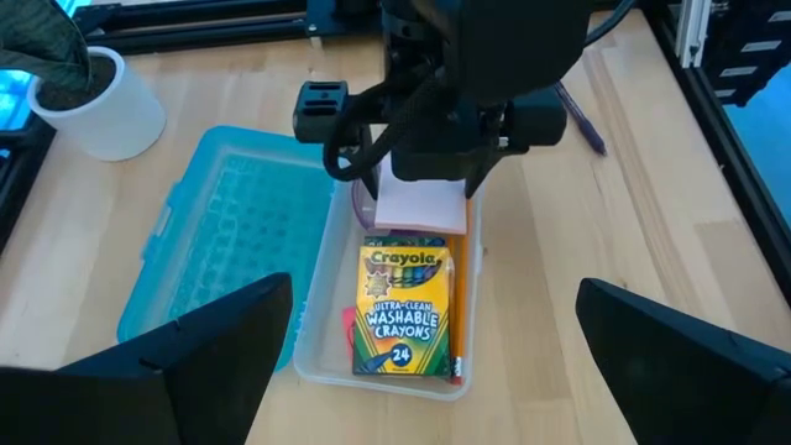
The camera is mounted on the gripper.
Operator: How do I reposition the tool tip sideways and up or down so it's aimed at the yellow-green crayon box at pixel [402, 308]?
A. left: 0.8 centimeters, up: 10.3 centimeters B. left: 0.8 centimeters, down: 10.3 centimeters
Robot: B
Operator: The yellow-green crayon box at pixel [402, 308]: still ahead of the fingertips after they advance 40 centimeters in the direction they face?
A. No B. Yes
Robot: A
